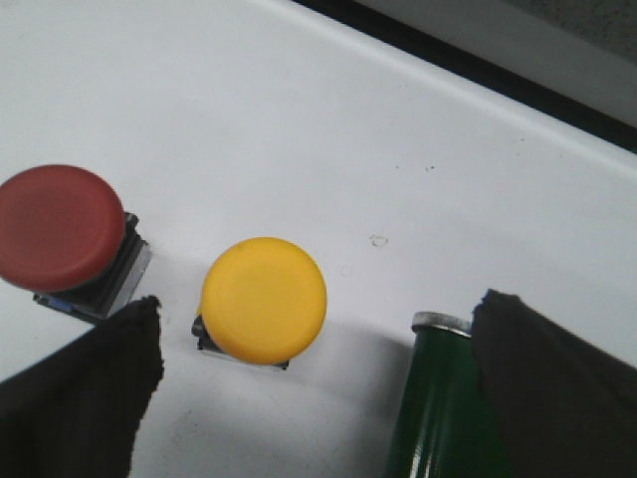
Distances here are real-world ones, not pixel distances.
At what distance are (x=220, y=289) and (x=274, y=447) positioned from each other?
0.306ft

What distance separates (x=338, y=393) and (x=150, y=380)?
129 mm

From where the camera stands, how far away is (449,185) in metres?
0.264

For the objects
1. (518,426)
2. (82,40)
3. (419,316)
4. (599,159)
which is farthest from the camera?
(599,159)

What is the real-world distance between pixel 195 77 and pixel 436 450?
20.5cm

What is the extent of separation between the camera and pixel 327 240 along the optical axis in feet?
0.784

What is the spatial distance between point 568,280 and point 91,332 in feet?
0.794

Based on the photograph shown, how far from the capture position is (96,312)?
178 mm

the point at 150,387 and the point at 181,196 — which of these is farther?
the point at 181,196

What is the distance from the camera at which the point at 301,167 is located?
0.249 meters

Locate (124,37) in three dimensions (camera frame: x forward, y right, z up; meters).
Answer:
(0.255, -0.101, 0.093)

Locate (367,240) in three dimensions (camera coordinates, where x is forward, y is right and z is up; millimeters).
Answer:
(243, 24, -12)

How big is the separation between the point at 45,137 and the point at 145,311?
0.166 m

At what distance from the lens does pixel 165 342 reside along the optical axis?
209 mm

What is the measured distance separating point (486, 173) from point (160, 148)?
0.173 metres

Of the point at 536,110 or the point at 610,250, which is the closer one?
the point at 610,250

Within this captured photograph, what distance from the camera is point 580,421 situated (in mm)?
75

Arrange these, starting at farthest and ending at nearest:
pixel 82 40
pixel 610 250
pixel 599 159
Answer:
pixel 599 159 → pixel 610 250 → pixel 82 40

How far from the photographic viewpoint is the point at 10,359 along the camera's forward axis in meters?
0.195

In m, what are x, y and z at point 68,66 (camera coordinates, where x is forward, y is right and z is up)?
(0.243, -0.124, 0.074)

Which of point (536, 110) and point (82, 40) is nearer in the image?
point (82, 40)

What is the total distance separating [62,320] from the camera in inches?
8.03

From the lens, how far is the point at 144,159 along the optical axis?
9.23 inches
